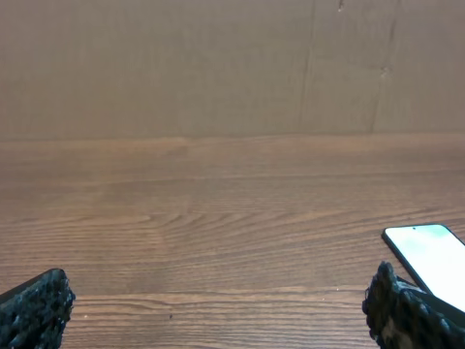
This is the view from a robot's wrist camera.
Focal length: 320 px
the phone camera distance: 305mm.
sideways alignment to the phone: Right 220mm.
